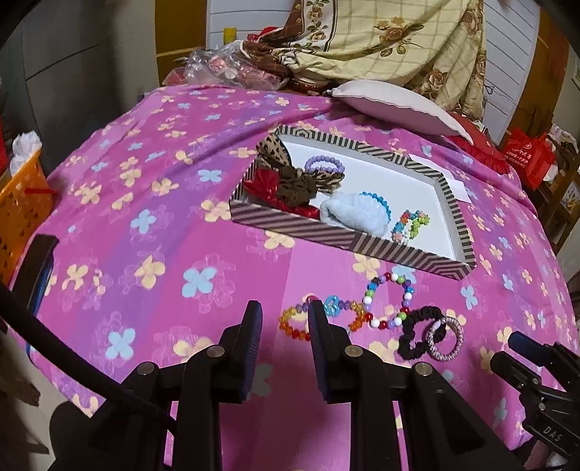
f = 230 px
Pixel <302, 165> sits 0.38 metres from the camera.
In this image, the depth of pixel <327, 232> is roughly 0.26 metres.
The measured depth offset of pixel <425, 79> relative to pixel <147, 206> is 0.43 metres.
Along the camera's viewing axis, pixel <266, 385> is 0.17 metres out.
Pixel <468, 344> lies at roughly 0.20 metres from the camera.
